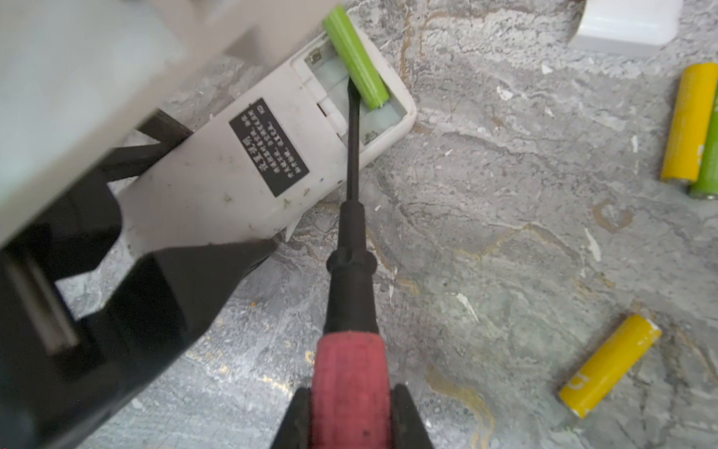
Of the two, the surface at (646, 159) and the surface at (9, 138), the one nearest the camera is the surface at (9, 138).
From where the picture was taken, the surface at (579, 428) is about 0.137 metres away.
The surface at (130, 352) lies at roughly 0.077 metres from the camera.
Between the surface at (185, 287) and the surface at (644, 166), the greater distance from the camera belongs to the surface at (644, 166).
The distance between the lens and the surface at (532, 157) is 0.144 metres.
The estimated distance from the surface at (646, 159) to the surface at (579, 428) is 0.104 metres.
